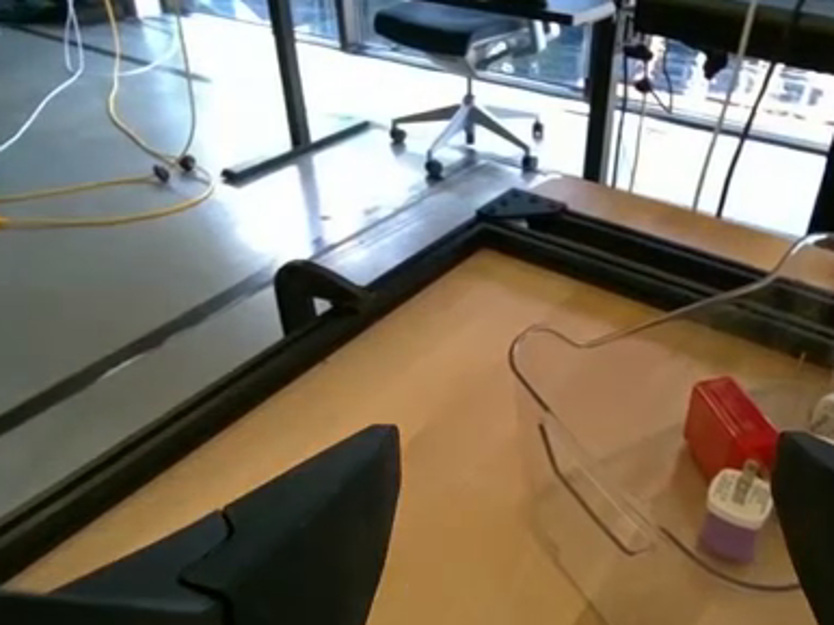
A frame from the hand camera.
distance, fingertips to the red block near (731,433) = 11 inches.
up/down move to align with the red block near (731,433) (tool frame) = 5 inches down.
